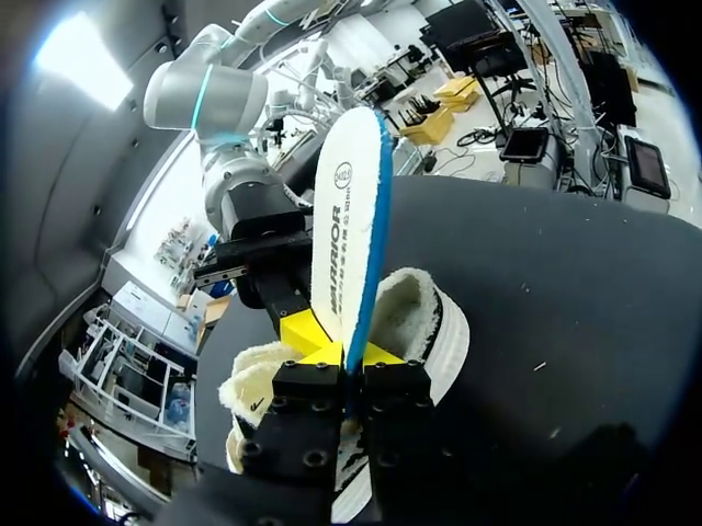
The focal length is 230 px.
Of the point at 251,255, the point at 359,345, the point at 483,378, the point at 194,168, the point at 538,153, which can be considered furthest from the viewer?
the point at 194,168

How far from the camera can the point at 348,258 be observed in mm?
94

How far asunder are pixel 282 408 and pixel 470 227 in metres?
0.198

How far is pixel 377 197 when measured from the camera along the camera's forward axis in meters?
0.076

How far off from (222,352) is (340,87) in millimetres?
1759

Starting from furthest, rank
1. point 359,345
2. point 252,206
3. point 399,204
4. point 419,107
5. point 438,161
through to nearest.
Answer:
1. point 419,107
2. point 438,161
3. point 399,204
4. point 252,206
5. point 359,345

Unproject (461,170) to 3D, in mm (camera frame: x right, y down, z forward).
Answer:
(774, -626, 1454)

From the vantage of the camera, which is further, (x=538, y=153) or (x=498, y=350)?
(x=538, y=153)

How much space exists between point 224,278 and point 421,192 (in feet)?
0.781

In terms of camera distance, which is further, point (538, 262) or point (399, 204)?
point (399, 204)

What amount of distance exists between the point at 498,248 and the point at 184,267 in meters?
5.200

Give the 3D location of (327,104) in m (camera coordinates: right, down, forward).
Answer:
(-0.219, -1.293, 1.645)

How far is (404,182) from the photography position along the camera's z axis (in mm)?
315

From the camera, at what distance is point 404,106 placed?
2.306 m

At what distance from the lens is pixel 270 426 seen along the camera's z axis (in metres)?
0.055

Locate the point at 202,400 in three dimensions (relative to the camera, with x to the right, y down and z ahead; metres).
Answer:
(-0.357, 0.339, 0.382)

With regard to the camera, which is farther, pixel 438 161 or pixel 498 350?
pixel 438 161

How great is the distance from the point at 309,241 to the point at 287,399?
128mm

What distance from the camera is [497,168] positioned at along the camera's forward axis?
3.991 ft

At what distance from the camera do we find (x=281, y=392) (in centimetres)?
7.1

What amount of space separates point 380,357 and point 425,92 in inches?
178.26

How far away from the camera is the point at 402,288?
0.149 metres

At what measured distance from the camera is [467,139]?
1589mm
